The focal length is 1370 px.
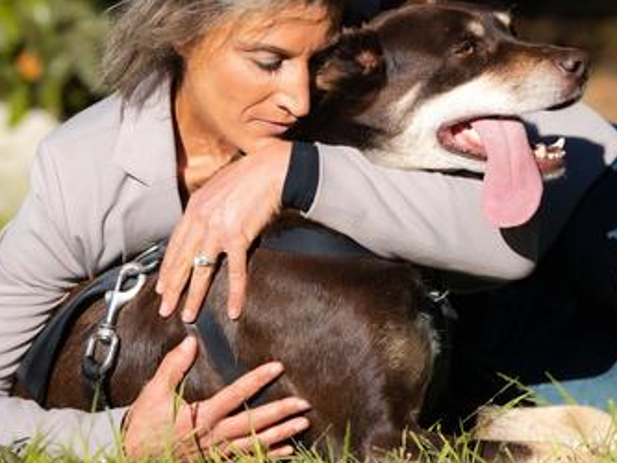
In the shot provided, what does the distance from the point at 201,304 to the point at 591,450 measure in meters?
1.00

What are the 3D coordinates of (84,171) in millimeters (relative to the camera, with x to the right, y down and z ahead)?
(-526, -142, 3275)

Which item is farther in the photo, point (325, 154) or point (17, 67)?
point (17, 67)

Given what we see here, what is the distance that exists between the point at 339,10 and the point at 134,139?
2.00ft

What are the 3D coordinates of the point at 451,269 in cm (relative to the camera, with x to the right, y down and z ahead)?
(34, 9, 329)

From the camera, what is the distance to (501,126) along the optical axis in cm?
346

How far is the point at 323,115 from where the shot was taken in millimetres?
3516

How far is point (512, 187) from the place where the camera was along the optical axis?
10.6ft

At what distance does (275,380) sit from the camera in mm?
3208

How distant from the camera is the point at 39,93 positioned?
651 centimetres

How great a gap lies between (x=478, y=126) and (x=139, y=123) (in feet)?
2.84

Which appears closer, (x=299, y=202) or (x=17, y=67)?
(x=299, y=202)

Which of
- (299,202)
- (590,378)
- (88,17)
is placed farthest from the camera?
(88,17)

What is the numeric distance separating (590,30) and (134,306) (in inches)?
267

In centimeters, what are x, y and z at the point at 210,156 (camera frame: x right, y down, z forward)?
(-25, -19, 354)

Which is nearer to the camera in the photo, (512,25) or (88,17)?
(512,25)

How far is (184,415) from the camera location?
317cm

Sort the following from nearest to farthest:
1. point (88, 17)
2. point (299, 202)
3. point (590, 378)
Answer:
1. point (299, 202)
2. point (590, 378)
3. point (88, 17)

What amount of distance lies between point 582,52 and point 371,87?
21.8 inches

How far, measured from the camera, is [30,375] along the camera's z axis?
3.42 m

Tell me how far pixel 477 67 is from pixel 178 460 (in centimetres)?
126

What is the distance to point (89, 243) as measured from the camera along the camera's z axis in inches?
131

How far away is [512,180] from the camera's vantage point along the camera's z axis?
10.7 ft
